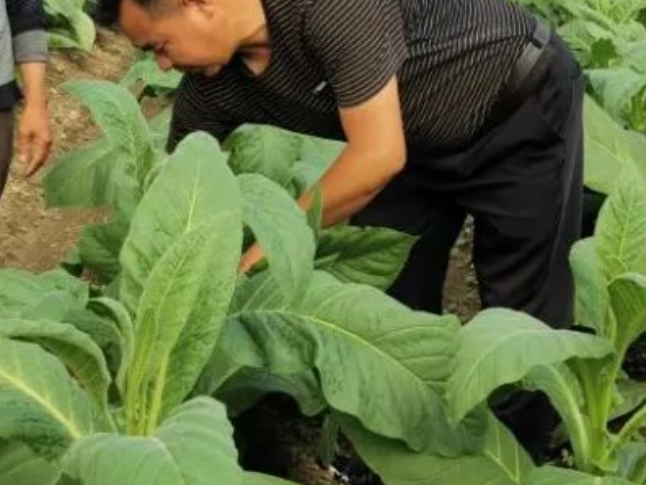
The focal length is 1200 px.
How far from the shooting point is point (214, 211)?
1793mm

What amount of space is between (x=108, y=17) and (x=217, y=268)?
108 cm

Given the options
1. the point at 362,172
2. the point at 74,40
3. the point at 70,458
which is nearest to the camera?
the point at 70,458

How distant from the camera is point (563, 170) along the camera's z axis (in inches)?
122

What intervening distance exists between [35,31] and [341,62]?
139cm

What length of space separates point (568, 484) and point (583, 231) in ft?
5.85

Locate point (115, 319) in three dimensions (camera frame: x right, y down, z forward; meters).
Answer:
(-0.34, 0.12, 1.95)

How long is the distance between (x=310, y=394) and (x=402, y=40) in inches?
40.5

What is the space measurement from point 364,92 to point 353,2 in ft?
0.72

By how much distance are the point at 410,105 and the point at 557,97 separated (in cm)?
39

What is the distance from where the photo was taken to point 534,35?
306cm

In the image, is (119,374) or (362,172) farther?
(362,172)

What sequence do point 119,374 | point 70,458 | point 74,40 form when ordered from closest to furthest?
point 70,458 < point 119,374 < point 74,40

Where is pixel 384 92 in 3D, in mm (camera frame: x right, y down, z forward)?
(136, -336, 2672)

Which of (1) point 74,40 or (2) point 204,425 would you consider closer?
(2) point 204,425

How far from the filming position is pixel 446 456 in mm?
2102

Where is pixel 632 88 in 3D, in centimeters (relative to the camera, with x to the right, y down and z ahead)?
(90, -45, 352)

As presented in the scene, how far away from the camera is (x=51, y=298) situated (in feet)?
6.55

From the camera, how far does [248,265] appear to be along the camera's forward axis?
2.36m

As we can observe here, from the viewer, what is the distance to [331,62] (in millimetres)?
2688

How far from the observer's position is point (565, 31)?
469 centimetres

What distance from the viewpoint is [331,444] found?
254cm

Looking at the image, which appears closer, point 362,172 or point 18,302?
point 18,302
